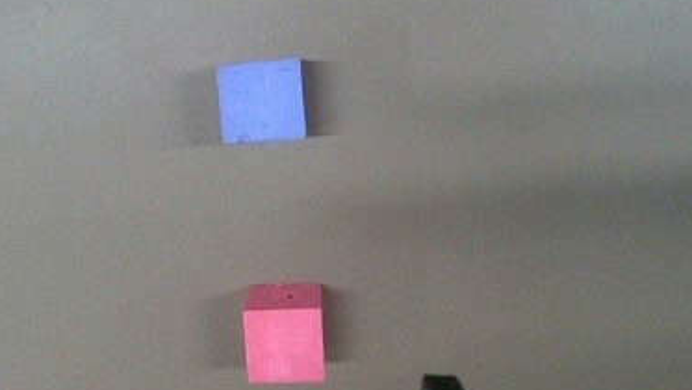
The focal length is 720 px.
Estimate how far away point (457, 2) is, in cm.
56.7
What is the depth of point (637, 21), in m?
0.56
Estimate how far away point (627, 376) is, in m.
0.59
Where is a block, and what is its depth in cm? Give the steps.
Pixel: (282, 312)
Edge pixels: (282, 285), (285, 382)
Size in the image = √((285 - 282)² + (382 - 285)²) = 97 px
Physical size ≈ 7.5 cm
Depth = focal length × physical size / size in the image = 720 × 7.5 / 97 = 55.7 cm
